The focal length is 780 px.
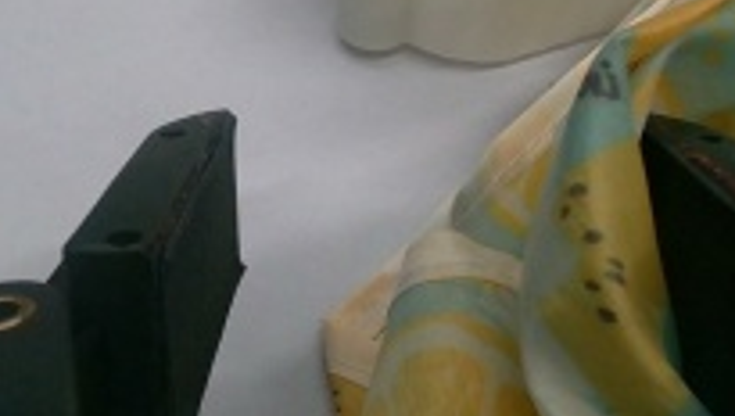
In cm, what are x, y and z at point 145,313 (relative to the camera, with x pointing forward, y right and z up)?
(6.9, -2.0, -0.9)

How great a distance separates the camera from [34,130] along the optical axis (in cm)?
14.3

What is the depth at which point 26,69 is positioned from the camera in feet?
0.497

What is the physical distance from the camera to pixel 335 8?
6.74 inches

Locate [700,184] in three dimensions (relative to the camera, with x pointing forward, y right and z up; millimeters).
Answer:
(79, 34, 2)

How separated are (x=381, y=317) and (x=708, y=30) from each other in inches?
2.61

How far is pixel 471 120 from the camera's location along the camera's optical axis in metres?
0.156

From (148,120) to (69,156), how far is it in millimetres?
16

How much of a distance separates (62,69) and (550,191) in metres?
0.111

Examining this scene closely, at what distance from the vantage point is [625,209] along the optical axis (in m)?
0.076

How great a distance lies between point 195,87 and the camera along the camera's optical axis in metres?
0.153

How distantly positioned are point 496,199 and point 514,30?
0.075m

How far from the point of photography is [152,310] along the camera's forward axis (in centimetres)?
6.9

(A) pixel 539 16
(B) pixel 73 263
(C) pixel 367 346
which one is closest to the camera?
(B) pixel 73 263

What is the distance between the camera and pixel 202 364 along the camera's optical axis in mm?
85

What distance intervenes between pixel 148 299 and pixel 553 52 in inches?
4.90

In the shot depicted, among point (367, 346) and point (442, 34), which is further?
point (442, 34)

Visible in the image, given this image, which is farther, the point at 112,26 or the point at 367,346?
the point at 112,26

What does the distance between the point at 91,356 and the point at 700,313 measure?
5.8 centimetres

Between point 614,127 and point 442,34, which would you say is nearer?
point 614,127

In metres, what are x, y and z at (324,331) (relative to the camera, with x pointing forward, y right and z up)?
(0.126, -0.007, -0.019)

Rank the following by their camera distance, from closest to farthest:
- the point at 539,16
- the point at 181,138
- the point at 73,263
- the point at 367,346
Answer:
the point at 73,263 < the point at 181,138 < the point at 367,346 < the point at 539,16

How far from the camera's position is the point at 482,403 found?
74 mm
